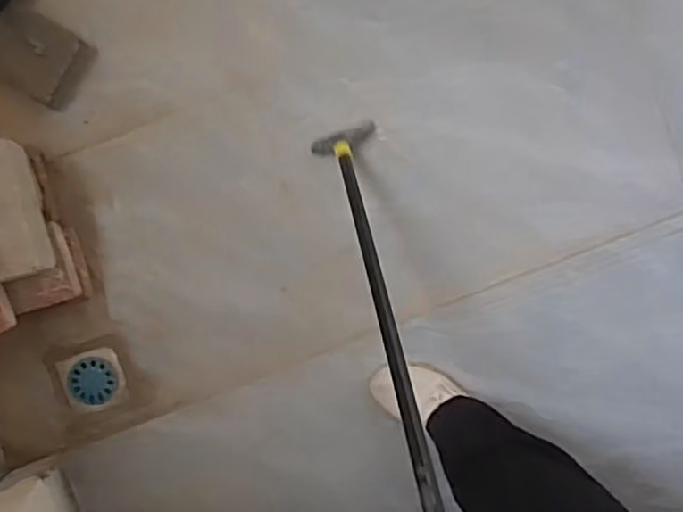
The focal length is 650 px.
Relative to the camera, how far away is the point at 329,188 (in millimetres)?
987

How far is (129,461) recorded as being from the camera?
3.242ft

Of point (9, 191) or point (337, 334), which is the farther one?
point (337, 334)

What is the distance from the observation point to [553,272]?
1019 millimetres

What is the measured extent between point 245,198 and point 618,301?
0.588 metres

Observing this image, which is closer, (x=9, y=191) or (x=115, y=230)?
(x=9, y=191)

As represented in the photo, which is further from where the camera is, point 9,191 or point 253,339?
point 253,339

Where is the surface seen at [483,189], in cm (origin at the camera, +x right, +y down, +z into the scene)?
(21.2, -10.0, 100.8)

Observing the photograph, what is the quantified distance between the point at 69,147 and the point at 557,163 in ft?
2.411

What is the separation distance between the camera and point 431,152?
1.002 meters

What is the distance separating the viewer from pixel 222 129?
0.990 metres

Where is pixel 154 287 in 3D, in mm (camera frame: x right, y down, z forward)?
(-291, 49, 997)

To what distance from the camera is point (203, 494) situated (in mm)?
1021

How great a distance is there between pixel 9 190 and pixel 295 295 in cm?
43.6

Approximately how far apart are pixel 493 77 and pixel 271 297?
0.472m

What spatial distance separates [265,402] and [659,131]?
0.742m

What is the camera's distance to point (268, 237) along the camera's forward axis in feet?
3.299

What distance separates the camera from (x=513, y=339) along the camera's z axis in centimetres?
100.3

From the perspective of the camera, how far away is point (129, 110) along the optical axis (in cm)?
95.7

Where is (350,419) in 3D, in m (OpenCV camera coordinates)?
(0.013, 0.259, 1.030)

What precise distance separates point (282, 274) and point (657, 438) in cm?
62.0
